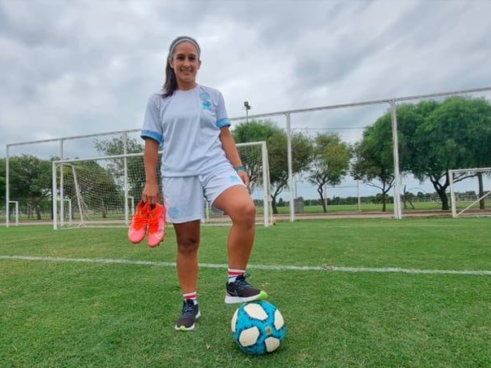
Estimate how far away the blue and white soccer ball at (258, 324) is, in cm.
161.8
